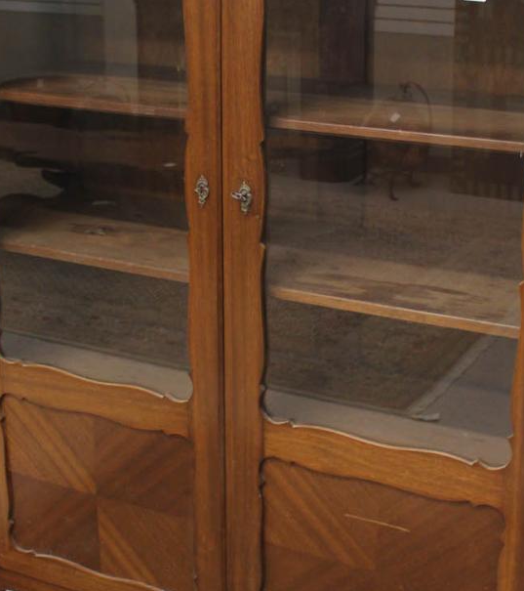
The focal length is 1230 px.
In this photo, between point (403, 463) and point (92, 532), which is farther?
point (92, 532)

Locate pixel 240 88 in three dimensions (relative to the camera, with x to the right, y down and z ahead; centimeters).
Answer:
(-3, -28, 169)

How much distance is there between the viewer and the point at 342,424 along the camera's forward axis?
70.1 inches

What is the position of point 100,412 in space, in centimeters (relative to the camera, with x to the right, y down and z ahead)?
(-26, 19, 198)

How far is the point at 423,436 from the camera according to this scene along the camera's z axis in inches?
68.1

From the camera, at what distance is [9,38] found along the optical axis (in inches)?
75.1

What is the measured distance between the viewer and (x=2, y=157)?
1.95 m

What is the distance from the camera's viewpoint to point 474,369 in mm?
1678

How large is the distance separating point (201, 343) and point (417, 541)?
429 mm

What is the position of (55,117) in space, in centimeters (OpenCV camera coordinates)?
(-32, -28, 193)

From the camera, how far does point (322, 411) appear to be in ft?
5.91

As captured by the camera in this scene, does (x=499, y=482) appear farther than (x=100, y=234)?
No

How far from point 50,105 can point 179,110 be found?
10.5 inches

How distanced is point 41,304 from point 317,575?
0.63m

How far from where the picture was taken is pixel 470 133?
1600 mm

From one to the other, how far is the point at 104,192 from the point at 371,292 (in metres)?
0.48

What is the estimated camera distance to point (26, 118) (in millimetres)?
1938

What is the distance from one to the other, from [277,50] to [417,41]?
188 millimetres

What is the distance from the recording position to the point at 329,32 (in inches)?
65.6

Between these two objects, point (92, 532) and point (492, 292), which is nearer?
point (492, 292)

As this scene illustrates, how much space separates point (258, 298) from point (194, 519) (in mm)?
404
